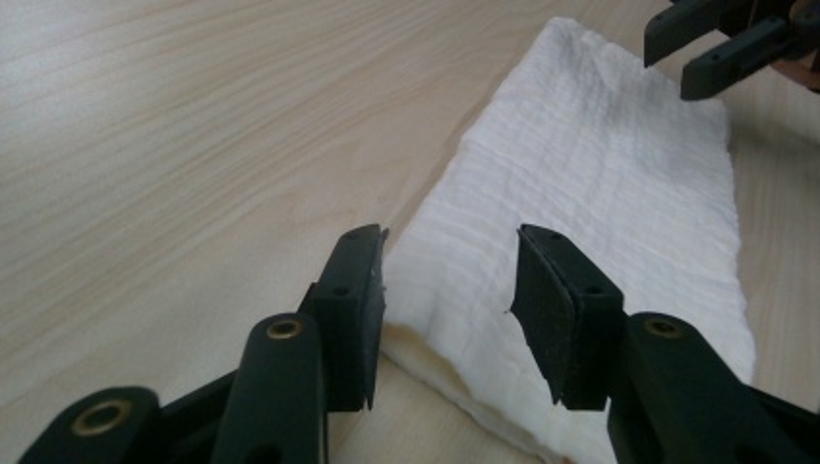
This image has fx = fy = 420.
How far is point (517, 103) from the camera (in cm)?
23.0
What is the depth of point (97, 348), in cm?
11.5
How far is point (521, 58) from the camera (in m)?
0.266
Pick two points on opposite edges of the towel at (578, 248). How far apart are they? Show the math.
Actual span ≈ 15.2 cm
Edges: (449, 166), (753, 361)
Span in pixels = √((753 − 449)² + (361 − 166)²) = 361 px
